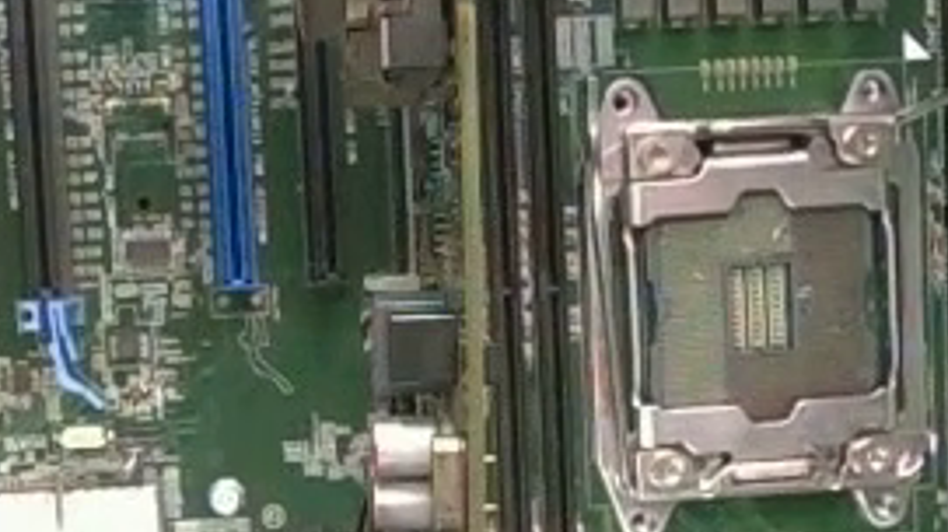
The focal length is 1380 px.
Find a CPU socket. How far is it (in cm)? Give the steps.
Location: (750, 246)
Endpoints: (747, 121), (765, 495)
Size in pixels = sqrt((765 - 747)**2 + (495 - 121)**2) = 374 px
True size ~ 8.3 cm
Depth = focal length * true size / size in pixels = 1380 * 8.3 / 374 = 30.6 cm
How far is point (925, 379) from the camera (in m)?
0.310
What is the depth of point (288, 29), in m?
0.300
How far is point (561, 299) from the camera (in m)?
0.305
